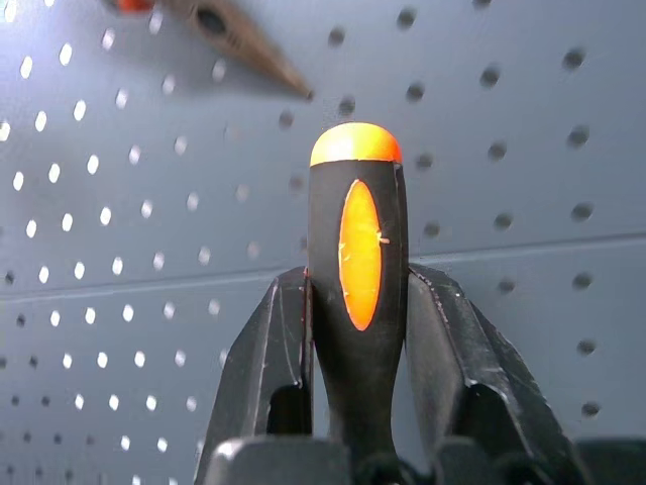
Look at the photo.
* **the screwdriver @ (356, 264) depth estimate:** 0.089 metres
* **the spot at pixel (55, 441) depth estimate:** 0.206 metres
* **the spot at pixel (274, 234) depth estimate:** 0.160 metres
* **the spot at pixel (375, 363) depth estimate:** 0.090 metres
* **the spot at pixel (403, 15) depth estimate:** 0.140 metres
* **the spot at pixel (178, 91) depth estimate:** 0.163 metres
